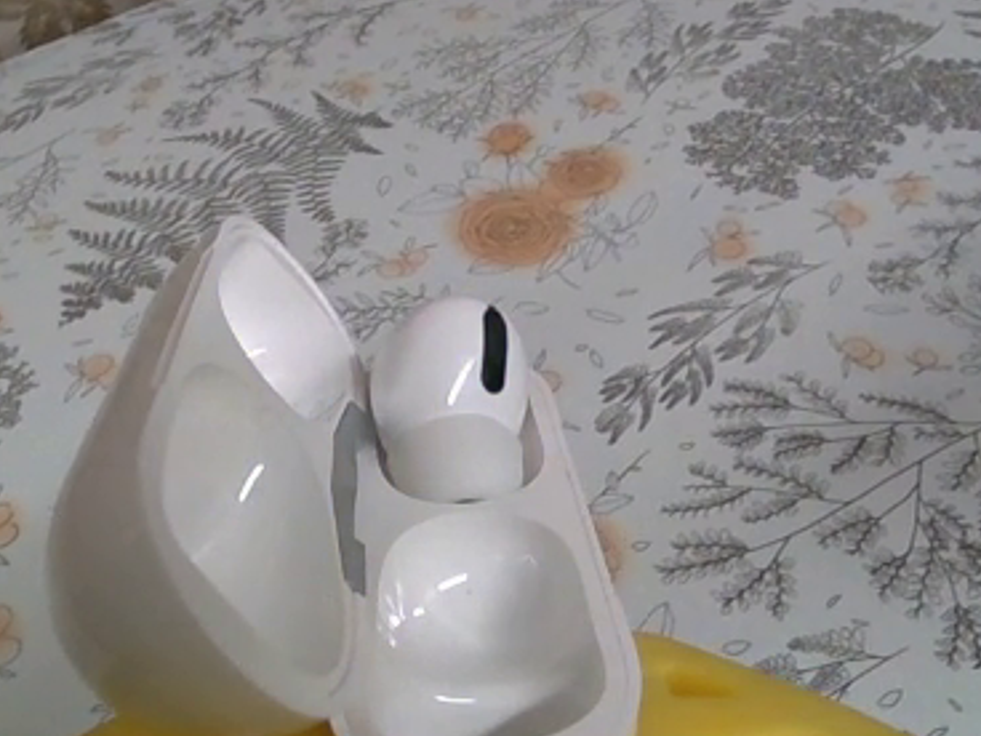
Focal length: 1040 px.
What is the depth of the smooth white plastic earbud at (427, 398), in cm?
9.5
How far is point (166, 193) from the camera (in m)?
0.416
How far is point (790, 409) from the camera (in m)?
0.313
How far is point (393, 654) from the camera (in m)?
0.072
